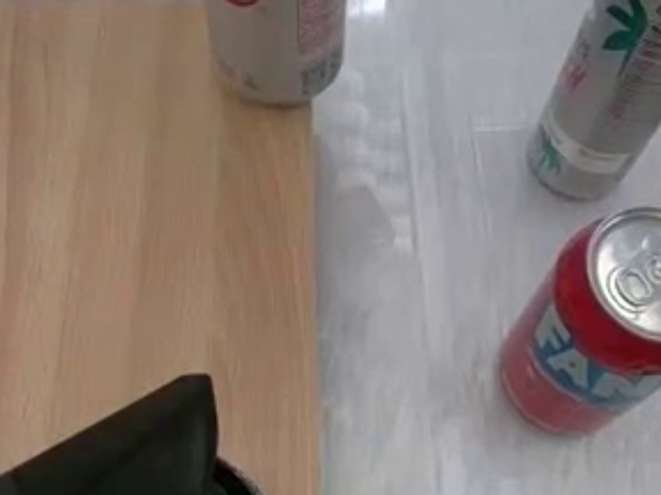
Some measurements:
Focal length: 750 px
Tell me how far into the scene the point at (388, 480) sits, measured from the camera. 0.345 metres.
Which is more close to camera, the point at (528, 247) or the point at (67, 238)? The point at (67, 238).
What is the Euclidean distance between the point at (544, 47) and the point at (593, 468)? 0.264 metres.
